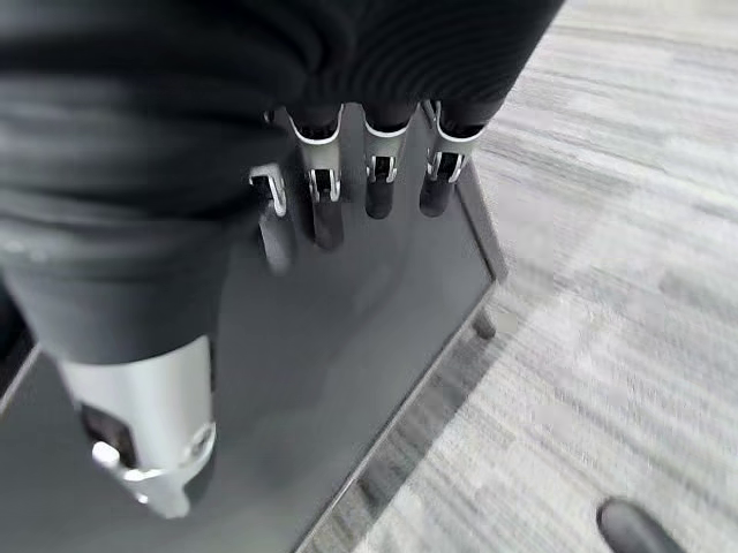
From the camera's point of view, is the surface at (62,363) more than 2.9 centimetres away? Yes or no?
yes

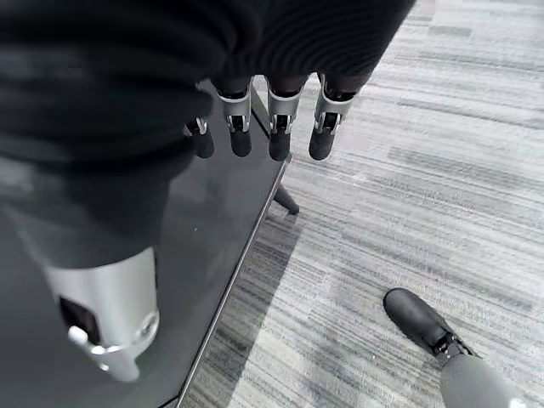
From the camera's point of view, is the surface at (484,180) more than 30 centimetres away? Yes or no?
yes

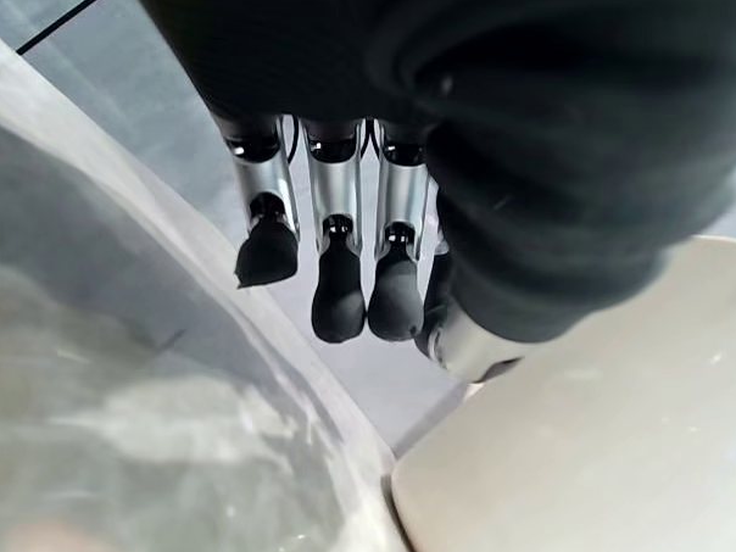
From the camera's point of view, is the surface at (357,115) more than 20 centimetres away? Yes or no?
no

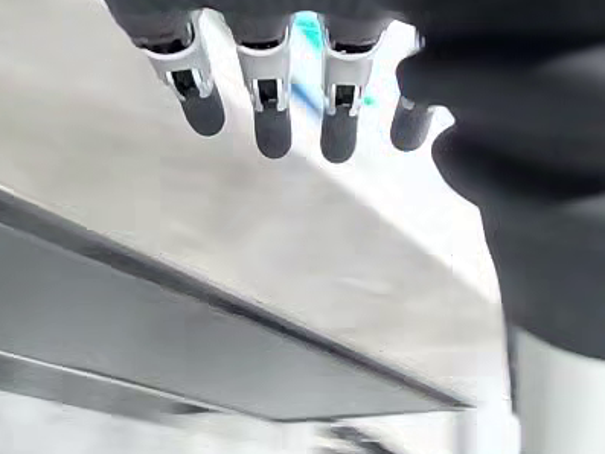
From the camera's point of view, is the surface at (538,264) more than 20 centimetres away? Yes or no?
no

